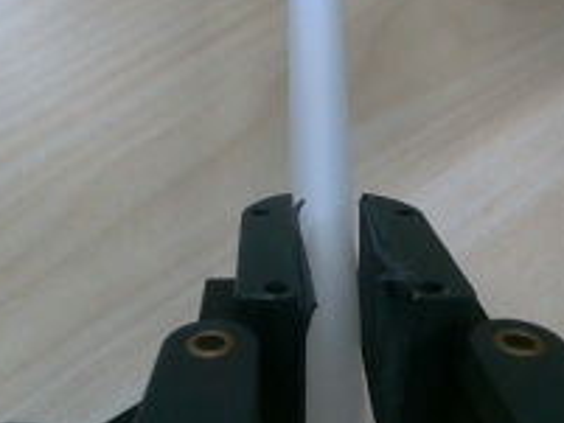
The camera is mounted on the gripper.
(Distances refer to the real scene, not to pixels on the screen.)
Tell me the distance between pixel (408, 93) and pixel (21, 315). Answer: My estimate is 4.9 inches.
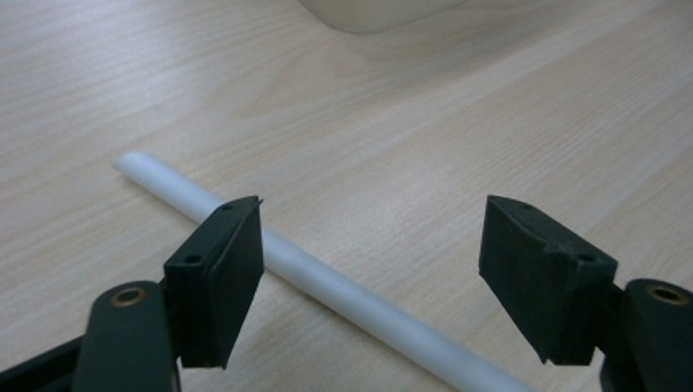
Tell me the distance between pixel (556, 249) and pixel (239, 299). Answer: My estimate is 2.7 inches.
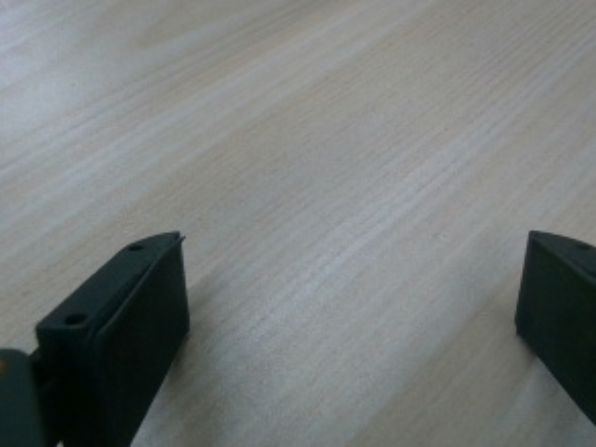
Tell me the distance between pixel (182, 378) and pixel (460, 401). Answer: My estimate is 2.4 inches.
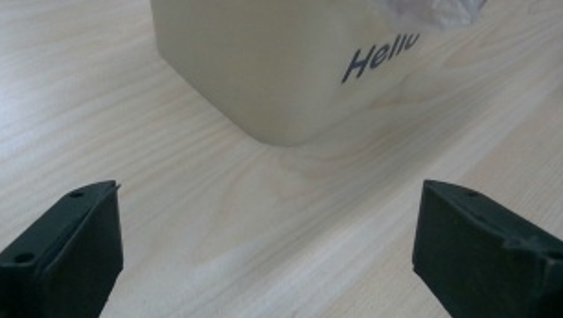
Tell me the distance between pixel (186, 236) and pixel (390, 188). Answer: My estimate is 4.5 inches.
